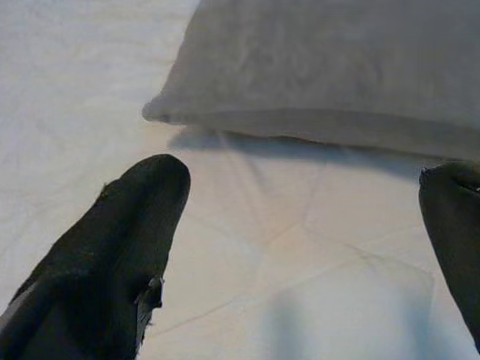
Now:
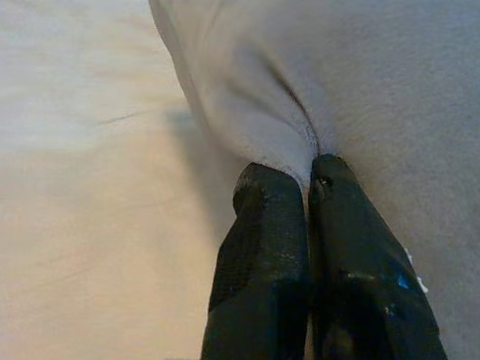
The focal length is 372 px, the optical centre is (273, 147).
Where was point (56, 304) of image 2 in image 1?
hidden
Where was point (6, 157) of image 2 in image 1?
[112, 93]
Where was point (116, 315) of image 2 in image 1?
[223, 194]
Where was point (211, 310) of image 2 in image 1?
on the gripper
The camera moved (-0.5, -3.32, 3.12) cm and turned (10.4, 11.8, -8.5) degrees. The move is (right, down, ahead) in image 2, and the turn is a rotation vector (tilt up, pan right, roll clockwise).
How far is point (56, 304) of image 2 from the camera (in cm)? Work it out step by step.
In image 1: hidden, so can't triangulate
Depth ≈ 26.2 cm
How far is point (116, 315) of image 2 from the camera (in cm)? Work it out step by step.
In image 1: (223, 194)
Lens distortion: small
Without the rotation = (223, 194) rotated by (-10.4, -11.8, 8.5) degrees = (125, 255)
Disparity in y = 255 − 315 = -60 px
Pixels from centre = 255 − 147 = 108 px
Depth = (focal length × move down − pixels from centre × move ahead) / disparity = (372 × (-3.32) − 108 × 3.12) / (-60) = (-1235.04 − 336.96) / (-60) = -1572 / (-60) = 26.2 cm
